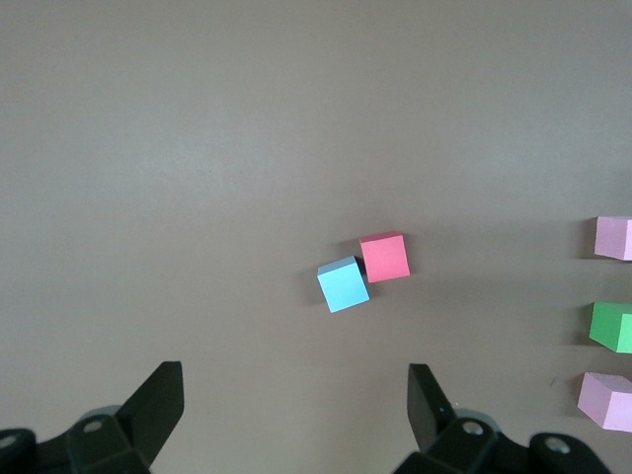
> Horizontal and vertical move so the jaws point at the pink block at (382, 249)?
right: 3.9 in; up: 0.7 in
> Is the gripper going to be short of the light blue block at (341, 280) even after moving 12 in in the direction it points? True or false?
true
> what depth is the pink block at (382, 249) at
21.5 in
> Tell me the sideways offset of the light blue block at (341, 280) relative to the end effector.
right: 1.6 in
